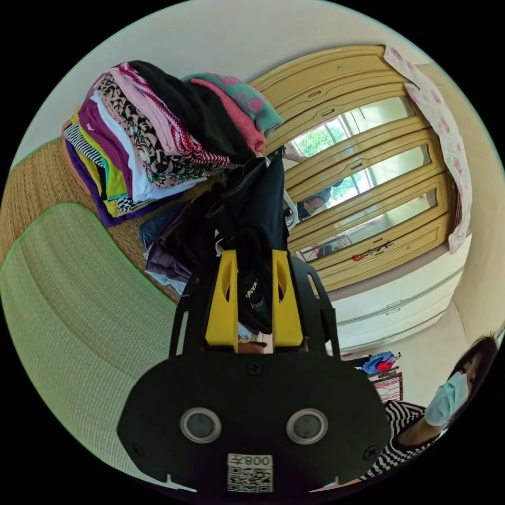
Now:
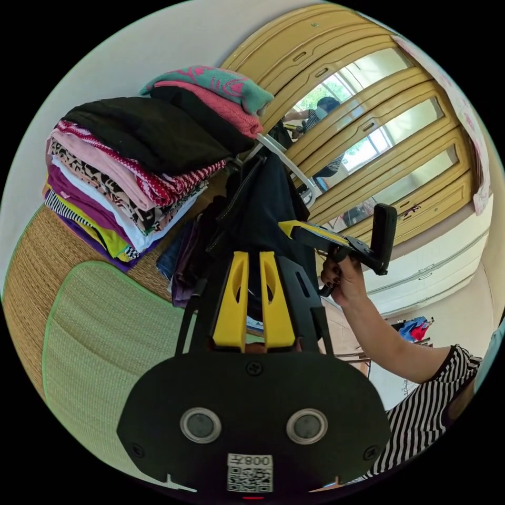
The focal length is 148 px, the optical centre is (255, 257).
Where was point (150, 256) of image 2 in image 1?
[135, 222]
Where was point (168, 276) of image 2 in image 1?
[147, 243]
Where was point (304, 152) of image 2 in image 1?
[294, 179]
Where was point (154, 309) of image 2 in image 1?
[122, 273]
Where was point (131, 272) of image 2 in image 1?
[112, 230]
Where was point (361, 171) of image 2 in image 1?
[338, 206]
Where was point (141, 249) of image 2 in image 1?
[137, 198]
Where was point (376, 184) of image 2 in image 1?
[353, 217]
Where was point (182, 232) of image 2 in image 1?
[174, 208]
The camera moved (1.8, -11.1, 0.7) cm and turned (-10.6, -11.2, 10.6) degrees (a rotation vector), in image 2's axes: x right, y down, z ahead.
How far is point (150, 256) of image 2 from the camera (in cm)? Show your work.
Match in image 1: (135, 222)
Lens distortion: too large to triangulate
Depth by eye ≈ 40.1 cm
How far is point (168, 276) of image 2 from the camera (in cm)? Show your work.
Match in image 1: (147, 243)
Lens distortion: too large to triangulate
Depth by eye ≈ 39.0 cm
